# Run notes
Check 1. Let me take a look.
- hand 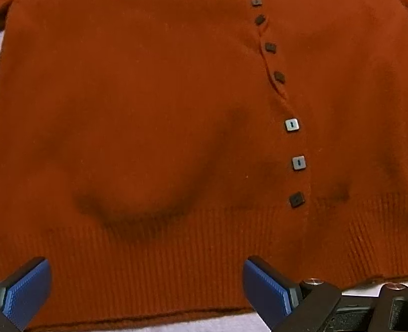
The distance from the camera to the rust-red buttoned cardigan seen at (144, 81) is twenty-nine centimetres.
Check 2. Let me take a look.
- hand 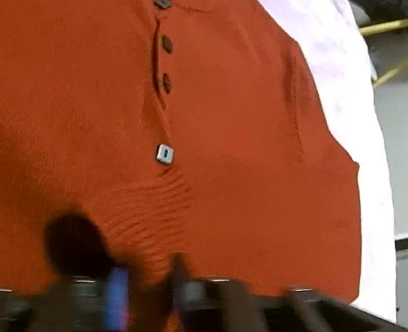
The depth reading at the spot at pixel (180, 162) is twenty centimetres.
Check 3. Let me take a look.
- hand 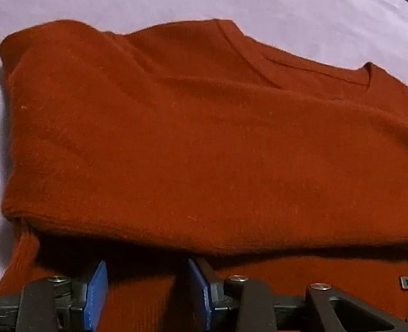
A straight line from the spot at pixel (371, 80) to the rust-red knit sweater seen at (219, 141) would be twenty-six centimetres long.
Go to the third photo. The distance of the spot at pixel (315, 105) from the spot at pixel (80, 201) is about eighteen centimetres.
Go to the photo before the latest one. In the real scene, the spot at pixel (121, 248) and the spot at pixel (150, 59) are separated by twelve centimetres, point to point.
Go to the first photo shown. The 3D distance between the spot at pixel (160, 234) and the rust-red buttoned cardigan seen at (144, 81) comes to twelve centimetres.
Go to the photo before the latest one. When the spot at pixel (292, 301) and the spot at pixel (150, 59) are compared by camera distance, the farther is the spot at pixel (150, 59).
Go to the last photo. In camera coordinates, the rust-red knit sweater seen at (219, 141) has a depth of twenty centimetres.
